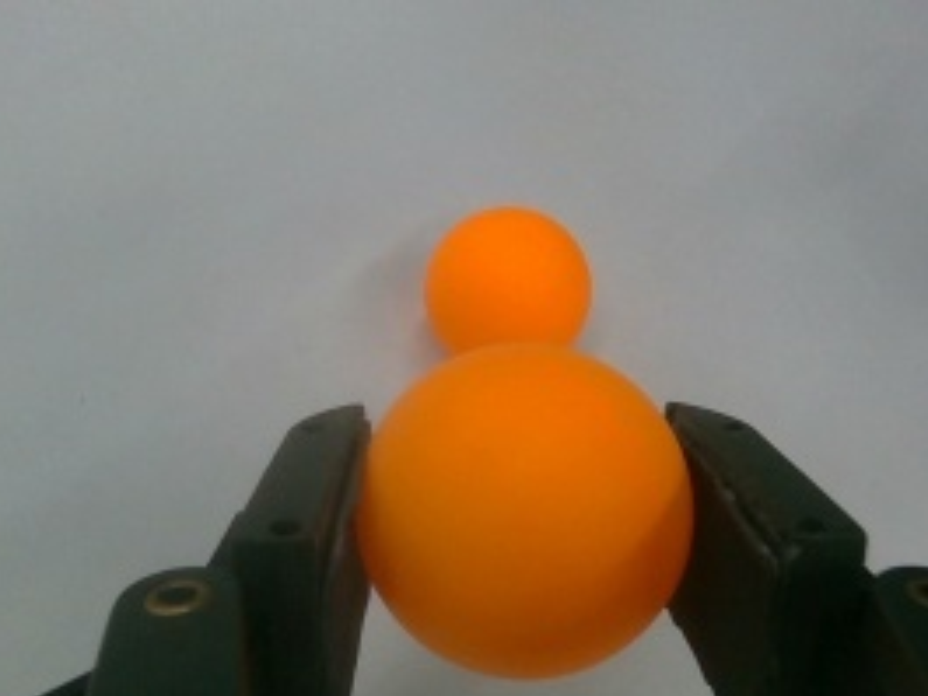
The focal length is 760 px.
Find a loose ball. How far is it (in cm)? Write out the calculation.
Position in the image: (506, 278)
Endpoints: (423, 285), (591, 270)
Apparent size = √((591 - 423)² + (285 - 270)²) = 169 px
Physical size ≈ 3.9 cm
Depth = focal length × physical size / apparent size = 760 × 3.9 / 169 = 17.5 cm
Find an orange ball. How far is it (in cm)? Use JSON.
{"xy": [523, 508], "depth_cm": 6.8}
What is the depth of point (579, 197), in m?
0.235
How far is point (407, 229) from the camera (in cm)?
21.5
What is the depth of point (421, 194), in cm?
22.2
